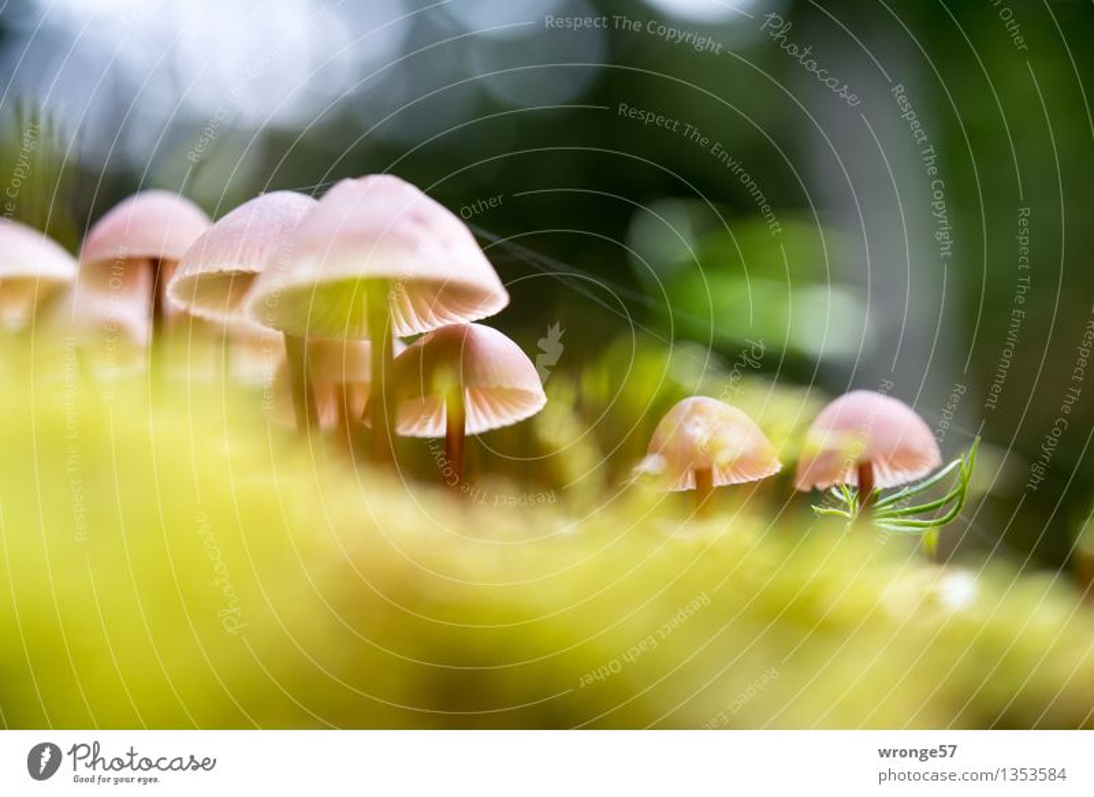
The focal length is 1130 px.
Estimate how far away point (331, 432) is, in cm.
8.6
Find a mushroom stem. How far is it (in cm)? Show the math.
Pixel: (380, 371)
Opposite edges: (378, 279), (383, 464)
Size in the image = √((383 - 378)² + (464 - 279)²) = 185 px
Real size ≈ 1.4 cm
Distance from the camera = focal length · real size / size in the image = 1130 · 1.4 / 185 = 8.6 cm
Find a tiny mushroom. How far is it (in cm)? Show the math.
Pixel: (376, 276)
Opposite edges: (248, 312), (480, 249)
Size in the image = √((480 - 248)² + (312 - 249)²) = 240 px
Real size ≈ 1.7 cm
Distance from the camera = focal length · real size / size in the image = 1130 · 1.7 / 240 = 8.0 cm
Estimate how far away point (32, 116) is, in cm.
10.7
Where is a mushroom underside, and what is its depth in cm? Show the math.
Pixel: (349, 306)
Opposite edges: (250, 312), (497, 301)
Size in the image = √((497 - 250)² + (312 - 301)²) = 247 px
Real size ≈ 1.9 cm
Distance from the camera = focal length · real size / size in the image = 1130 · 1.9 / 247 = 8.7 cm
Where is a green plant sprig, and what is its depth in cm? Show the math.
Pixel: (910, 514)
Opposite edges: (817, 513), (967, 488)
Size in the image = √((967 - 817)² + (513 - 488)²) = 152 px
Real size ≈ 1.4 cm
Distance from the camera = focal length · real size / size in the image = 1130 · 1.4 / 152 = 10.4 cm
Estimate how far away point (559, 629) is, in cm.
8.0
